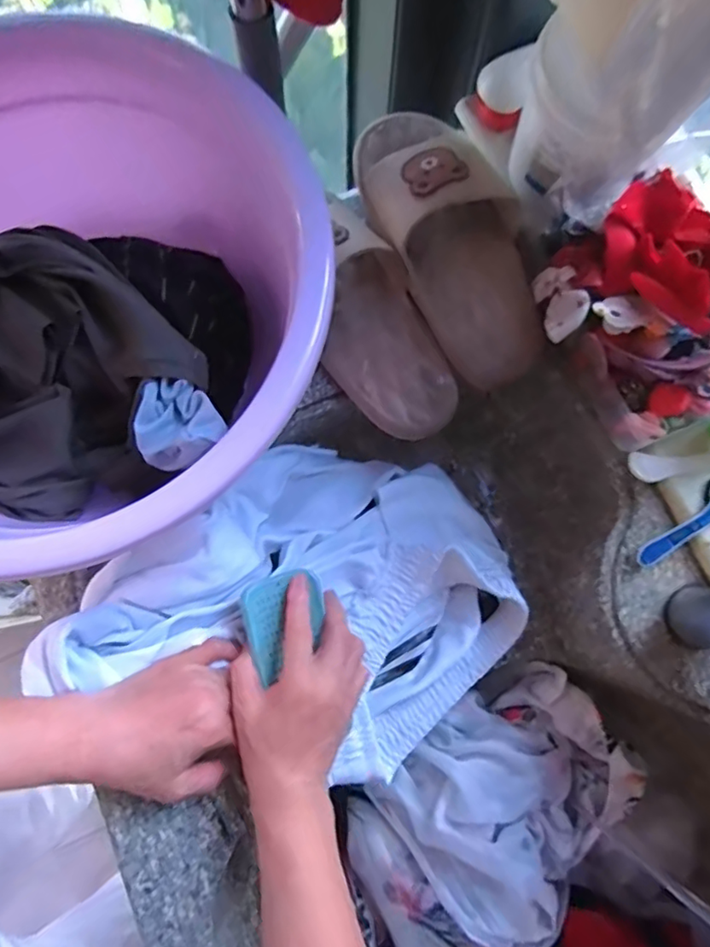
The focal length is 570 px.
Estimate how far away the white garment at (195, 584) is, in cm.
48.4
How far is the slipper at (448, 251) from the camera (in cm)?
48.9
